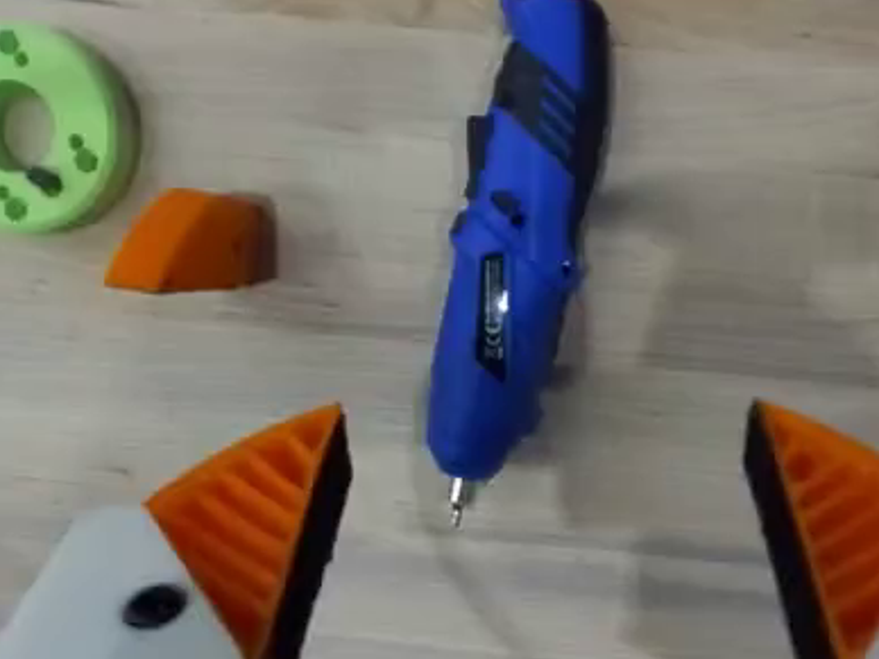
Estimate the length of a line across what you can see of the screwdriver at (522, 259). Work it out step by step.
Real span ≈ 5.4 cm
Endpoints: (451, 248), (581, 269)
Span in pixels = √((581 - 451)² + (269 - 248)²) = 132 px
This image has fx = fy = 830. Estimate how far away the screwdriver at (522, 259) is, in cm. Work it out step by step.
Depth = focal length × real span / span in pixels = 830 × 5.4 / 132 = 34.0 cm
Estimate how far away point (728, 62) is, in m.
0.355
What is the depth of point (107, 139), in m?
0.352
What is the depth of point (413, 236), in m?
0.371
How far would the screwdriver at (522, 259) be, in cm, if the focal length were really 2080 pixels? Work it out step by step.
Depth = focal length × real span / span in pixels = 2080 × 5.4 / 132 = 85.1 cm
